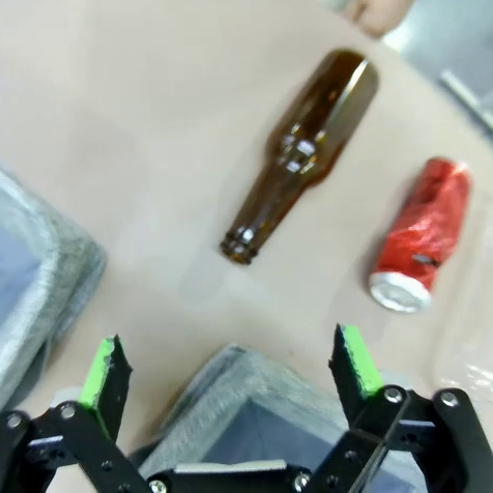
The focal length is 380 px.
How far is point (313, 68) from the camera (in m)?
0.310
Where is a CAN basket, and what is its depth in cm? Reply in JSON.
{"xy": [208, 387], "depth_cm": 24.7}
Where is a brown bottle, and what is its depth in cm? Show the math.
Location: (300, 151)
Endpoints: (272, 143), (326, 176)
Size in the image = sqrt((326 - 272)^2 + (176 - 143)^2) = 63 px
Actual size: about 4.5 cm
Depth = focal length * actual size / size in the image = 380 * 4.5 / 63 = 27.1 cm
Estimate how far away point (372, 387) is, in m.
0.102
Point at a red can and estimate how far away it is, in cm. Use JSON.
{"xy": [419, 234], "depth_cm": 25.9}
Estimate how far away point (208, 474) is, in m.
0.080
